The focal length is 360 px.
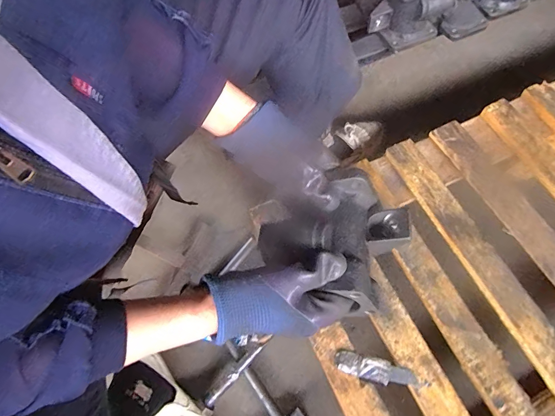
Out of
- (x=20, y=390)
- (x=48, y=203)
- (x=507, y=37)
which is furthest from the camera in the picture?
(x=507, y=37)

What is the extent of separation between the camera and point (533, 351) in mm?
496

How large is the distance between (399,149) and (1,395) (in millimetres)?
619

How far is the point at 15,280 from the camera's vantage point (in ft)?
0.584

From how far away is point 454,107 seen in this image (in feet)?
2.820

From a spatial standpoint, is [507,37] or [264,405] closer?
[264,405]

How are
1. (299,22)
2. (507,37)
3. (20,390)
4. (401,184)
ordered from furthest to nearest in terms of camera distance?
(507,37) → (401,184) → (299,22) → (20,390)

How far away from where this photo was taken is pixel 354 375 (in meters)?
0.483

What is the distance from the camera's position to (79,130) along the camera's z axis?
183 mm

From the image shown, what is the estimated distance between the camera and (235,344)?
24.85 inches

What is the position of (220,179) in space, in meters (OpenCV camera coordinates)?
(-0.122, -0.061, 0.757)

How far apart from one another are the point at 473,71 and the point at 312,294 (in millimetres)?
862

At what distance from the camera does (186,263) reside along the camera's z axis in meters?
0.678

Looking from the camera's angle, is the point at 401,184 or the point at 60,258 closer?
the point at 60,258

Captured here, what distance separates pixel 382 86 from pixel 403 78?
6.3 centimetres

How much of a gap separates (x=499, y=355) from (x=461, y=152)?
1.115ft

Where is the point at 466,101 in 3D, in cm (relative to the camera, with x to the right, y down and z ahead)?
(45.9, -26.0, 86.5)

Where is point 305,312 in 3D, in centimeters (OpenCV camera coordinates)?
(2.4, 9.1, 31.0)

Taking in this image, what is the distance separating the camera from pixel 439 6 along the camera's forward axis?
677mm

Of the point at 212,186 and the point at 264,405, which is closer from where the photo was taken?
the point at 264,405

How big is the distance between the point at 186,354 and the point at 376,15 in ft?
2.454

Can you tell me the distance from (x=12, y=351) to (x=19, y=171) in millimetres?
154

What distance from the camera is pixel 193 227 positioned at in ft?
2.335
